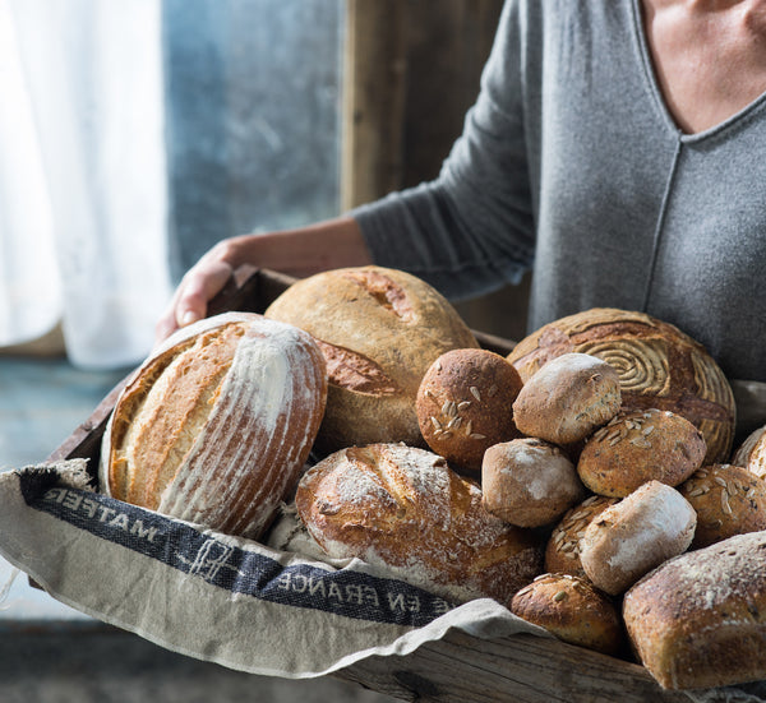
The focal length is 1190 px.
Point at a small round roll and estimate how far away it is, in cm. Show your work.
Pixel: (641, 452)
Edges: (577, 468), (702, 436)
Apparent span = √((702 - 577)² + (468 - 436)²) = 129 px
Physical span ≈ 11.6 cm
Depth = focal length · physical span / apparent span = 1190 · 11.6 / 129 = 107.0 cm
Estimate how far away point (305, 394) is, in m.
1.23
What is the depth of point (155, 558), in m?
1.12
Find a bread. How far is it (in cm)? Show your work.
Pixel: (415, 523)
Edges: (305, 475), (535, 574)
Apparent span = √((535 - 305)² + (574 - 475)²) = 250 px
Physical span ≈ 23.8 cm
Depth = focal length · physical span / apparent span = 1190 · 23.8 / 250 = 113.3 cm
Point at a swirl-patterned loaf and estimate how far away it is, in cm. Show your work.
Pixel: (644, 366)
Edges: (544, 325), (733, 410)
Apparent span = √((733 - 544)² + (410 - 325)²) = 207 px
Physical span ≈ 22.1 cm
Depth = focal length · physical span / apparent span = 1190 · 22.1 / 207 = 127.0 cm
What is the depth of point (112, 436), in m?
1.23
